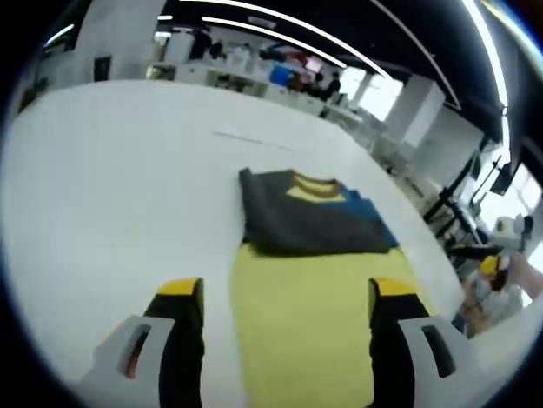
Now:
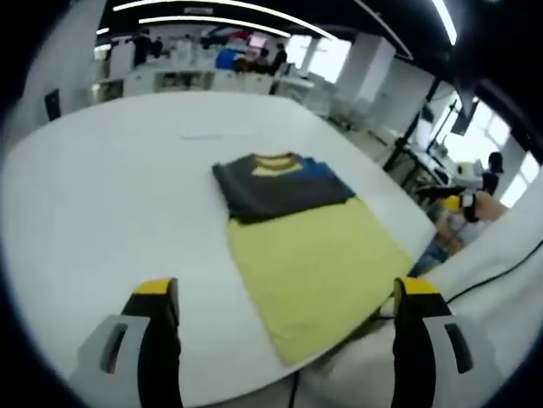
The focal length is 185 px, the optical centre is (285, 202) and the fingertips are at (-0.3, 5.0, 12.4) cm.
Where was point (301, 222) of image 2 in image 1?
[329, 266]
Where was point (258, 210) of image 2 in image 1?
[280, 239]
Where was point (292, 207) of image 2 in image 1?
[323, 245]
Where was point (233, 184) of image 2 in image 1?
[258, 200]
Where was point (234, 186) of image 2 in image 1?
[259, 202]
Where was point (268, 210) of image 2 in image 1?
[292, 242]
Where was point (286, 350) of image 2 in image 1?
out of view
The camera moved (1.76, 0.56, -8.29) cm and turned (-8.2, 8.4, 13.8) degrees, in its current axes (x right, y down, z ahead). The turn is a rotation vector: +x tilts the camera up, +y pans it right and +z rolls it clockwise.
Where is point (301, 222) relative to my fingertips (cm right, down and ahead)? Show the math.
Same point in image 1: (329, 266)
Lens distortion: too large to triangulate
Estimated depth ≈ 35.7 cm
Right of the camera = (x − centre x) × depth ÷ focal length = (301 − 285) × 35.7 ÷ 185 = 3.1 cm
Down from the camera = (y − centre y) × depth ÷ focal length = (222 − 202) × 35.7 ÷ 185 = 3.9 cm
Offset = (right, down, depth) − fingertips = (3.1, 3.9, 35.7) − (-0.3, 5.0, 12.4) = (3.4, -1.1, 23.3) cm
Between the fingers? no
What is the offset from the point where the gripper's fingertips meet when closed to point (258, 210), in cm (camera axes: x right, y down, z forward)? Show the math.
Same point in image 1: (280, 239)
Lens distortion: small
Corrected for the turn = (280, 239) rotated by (8.2, -8.4, -13.8) degrees = (259, 216)
Parallax in y = 216 − 210 = 6 px, too small to triangulate
Estimated depth ≈ 32.5 cm
Right of the camera = (x − centre x) × depth ÷ focal length = (258 − 285) × 32.5 ÷ 185 = -4.7 cm
Down from the camera = (y − centre y) × depth ÷ focal length = (210 − 202) × 32.5 ÷ 185 = 1.4 cm
Offset = (right, down, depth) − fingertips = (-4.7, 1.4, 32.5) − (-0.3, 5.0, 12.4) = (-4.4, -3.6, 20.1) cm
Between the fingers? no
